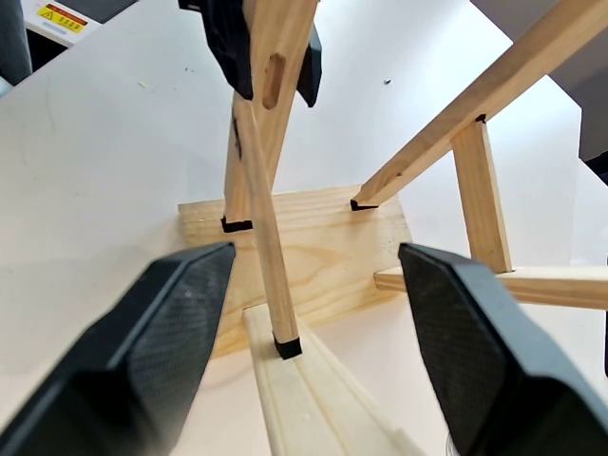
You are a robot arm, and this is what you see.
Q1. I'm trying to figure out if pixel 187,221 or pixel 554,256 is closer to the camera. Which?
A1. Pixel 187,221

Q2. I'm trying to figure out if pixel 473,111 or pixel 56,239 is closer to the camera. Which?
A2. Pixel 473,111

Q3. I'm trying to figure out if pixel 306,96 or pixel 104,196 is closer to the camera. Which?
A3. Pixel 306,96

